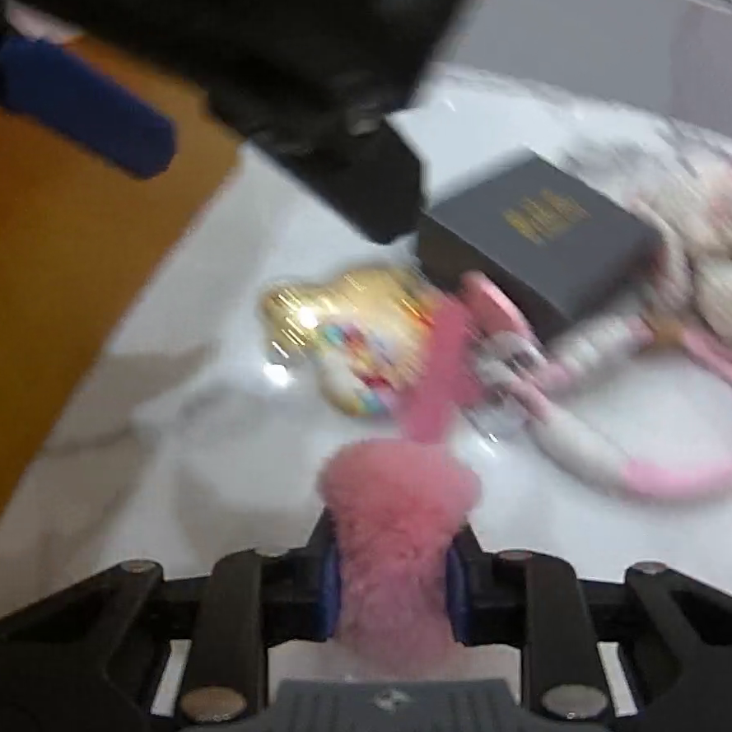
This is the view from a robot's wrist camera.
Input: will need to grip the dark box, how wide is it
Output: I'd say 3.1 inches.
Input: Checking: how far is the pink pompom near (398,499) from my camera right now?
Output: That's 4.6 inches.
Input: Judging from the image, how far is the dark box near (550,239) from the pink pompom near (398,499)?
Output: Somewhere around 6.0 inches.
